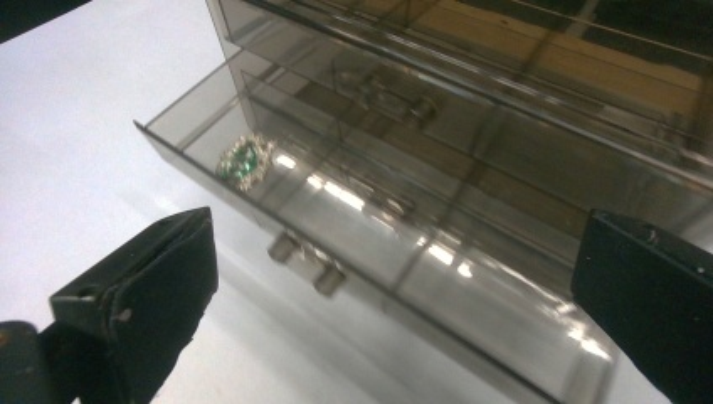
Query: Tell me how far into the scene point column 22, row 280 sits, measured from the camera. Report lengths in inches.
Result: 8.0 in
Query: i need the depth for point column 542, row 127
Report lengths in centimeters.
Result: 12.3 cm
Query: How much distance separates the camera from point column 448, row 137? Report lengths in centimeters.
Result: 15.2 cm
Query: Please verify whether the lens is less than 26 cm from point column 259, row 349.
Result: Yes
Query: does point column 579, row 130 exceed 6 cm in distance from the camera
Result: Yes
